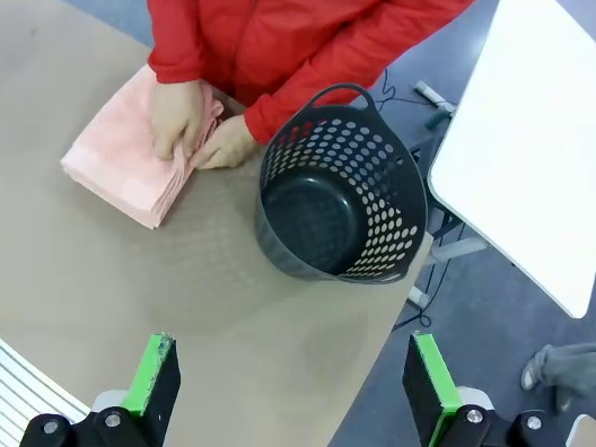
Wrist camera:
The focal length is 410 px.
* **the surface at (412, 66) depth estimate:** 2.130 meters
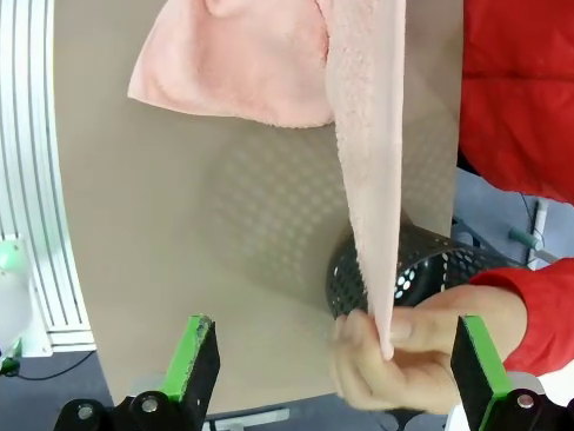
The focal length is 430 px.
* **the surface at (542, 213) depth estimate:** 1.900 meters
